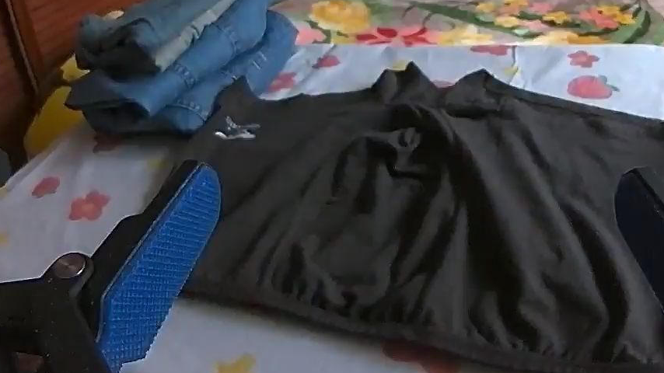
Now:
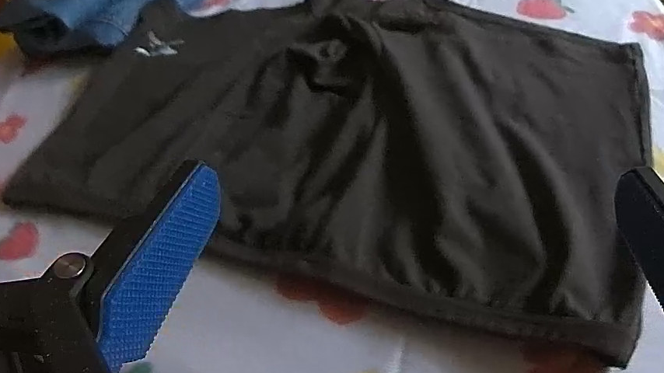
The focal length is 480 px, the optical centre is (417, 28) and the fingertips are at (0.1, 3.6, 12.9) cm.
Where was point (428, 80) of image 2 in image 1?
[497, 165]
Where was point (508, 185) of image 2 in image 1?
[574, 257]
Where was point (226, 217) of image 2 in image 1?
[331, 294]
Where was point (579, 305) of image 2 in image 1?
[636, 352]
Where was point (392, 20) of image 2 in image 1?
[458, 108]
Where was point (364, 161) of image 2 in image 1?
[450, 242]
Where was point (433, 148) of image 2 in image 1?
[508, 228]
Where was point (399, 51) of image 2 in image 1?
[468, 138]
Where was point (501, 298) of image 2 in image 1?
[573, 351]
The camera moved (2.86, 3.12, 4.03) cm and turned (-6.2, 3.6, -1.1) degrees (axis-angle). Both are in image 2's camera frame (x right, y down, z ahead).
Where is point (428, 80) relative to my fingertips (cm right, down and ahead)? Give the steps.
Match in image 1: (497, 165)
Lens distortion: too large to triangulate
Estimated depth ≈ 31.1 cm
Right of the camera = (x − centre x) × depth ÷ focal length = (428 − 417) × 31.1 ÷ 480 = 0.7 cm
Down from the camera = (y − centre y) × depth ÷ focal length = (80 − 28) × 31.1 ÷ 480 = 3.4 cm
Offset = (right, down, depth) − fingertips = (0.7, 3.4, 31.1) − (0.1, 3.6, 12.9) = (0.6, -0.2, 18.2) cm
Between the fingers? no
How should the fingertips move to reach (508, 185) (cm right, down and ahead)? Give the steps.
Match in image 1: (574, 257)
Lens distortion: too large to triangulate
Estimated depth ≈ 22.8 cm
Right of the camera ≈ 4.6 cm
Down from the camera ≈ 7.9 cm
Offset = (right, down, depth) − fingertips = (4.6, 7.9, 22.8) − (0.1, 3.6, 12.9) = (4.5, 4.3, 9.9) cm
Between the fingers? no
